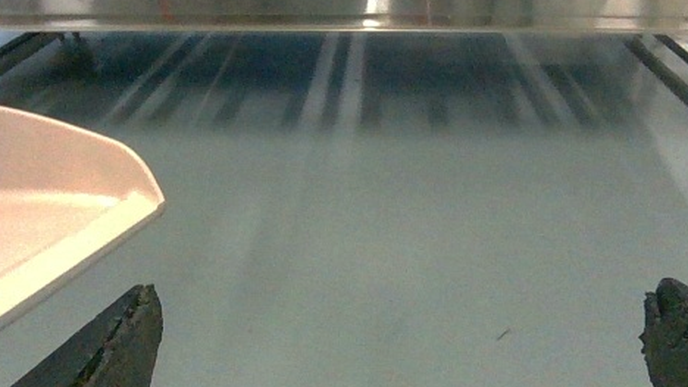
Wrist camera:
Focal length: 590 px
The approach-axis offset between the TCP and the tray @ (9,206) is 17 cm.
The horizontal offset in the image from the tool tip to the tray @ (9,206) is 18 cm left.
